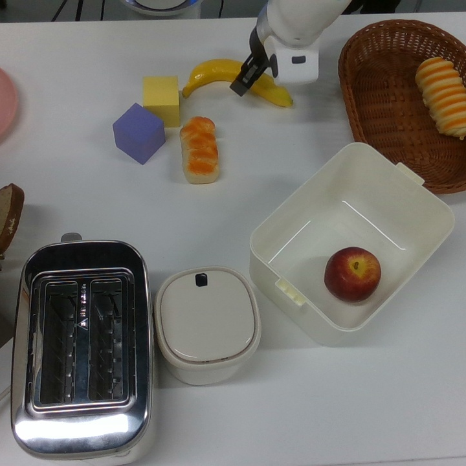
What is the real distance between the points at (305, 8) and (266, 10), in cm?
9.9
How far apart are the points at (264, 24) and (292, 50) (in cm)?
5.5
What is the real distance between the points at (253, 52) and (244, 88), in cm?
6.4
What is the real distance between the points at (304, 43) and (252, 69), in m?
0.129
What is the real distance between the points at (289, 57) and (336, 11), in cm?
11.2
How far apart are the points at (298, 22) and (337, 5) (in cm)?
6.0
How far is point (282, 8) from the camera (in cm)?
76.2
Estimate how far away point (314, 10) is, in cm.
72.6
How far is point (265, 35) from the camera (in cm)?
83.2
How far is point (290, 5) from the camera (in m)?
0.744
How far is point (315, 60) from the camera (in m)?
0.840
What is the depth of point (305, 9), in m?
0.729
